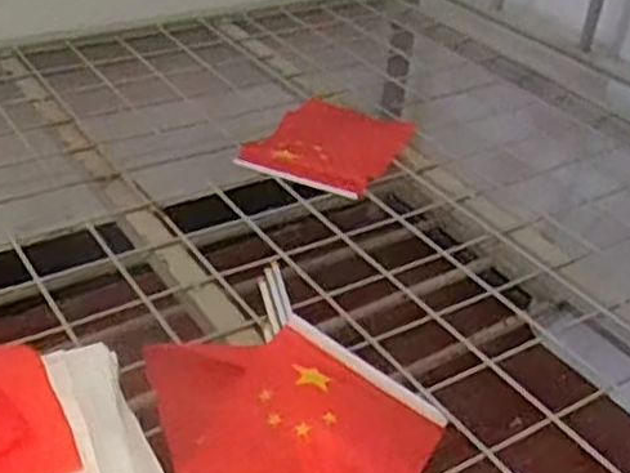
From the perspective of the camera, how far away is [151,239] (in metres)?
0.74

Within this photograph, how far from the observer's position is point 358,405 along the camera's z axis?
22.70 inches

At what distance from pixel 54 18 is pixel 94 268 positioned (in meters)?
0.72

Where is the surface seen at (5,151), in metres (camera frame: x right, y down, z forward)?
(-0.312, -0.086, 0.845)

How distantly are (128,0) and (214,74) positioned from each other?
1.156ft

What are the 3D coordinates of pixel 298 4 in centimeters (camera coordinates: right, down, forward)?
(-2.6, -36.0, 131.2)

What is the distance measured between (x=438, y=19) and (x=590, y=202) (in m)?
0.38

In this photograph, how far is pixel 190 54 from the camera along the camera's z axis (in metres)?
1.09

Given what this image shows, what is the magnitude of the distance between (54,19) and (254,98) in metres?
0.47

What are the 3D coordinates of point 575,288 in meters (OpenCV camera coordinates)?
(0.231, 0.046, 0.754)

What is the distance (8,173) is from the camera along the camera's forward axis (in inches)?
31.91

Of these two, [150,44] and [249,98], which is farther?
[150,44]

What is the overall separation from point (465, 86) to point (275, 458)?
2.821 ft

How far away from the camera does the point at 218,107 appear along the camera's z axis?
97.1 centimetres

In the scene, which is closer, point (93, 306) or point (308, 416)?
point (308, 416)

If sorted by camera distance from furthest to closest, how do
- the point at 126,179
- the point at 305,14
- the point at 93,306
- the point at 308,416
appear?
the point at 305,14, the point at 126,179, the point at 93,306, the point at 308,416

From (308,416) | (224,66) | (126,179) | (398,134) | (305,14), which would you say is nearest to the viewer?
(308,416)

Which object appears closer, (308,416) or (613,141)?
(308,416)

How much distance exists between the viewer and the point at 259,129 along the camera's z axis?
925 millimetres

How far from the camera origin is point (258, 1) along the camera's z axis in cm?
131.4

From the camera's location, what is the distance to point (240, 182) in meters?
0.83

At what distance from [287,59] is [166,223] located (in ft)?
1.34

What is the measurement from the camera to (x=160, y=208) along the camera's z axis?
0.78m
